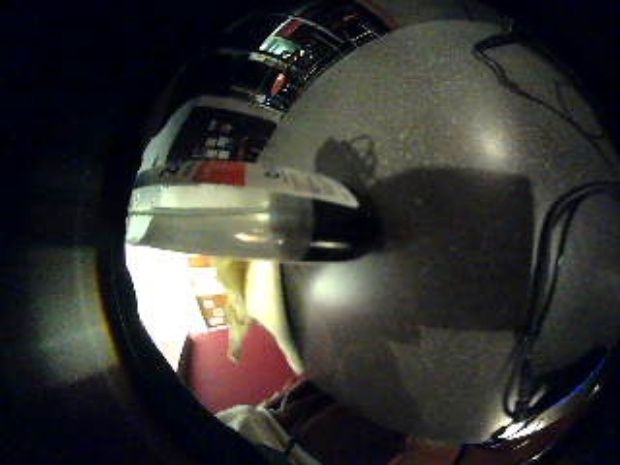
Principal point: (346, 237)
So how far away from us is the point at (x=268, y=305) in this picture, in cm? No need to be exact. The point at (x=268, y=305) sits about 22 cm away.
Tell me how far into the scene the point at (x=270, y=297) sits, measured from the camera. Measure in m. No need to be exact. It's roughly 0.22 m from the lens.
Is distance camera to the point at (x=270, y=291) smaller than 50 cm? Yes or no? yes
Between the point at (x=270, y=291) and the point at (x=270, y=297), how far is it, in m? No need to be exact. I'd say 0.01 m.
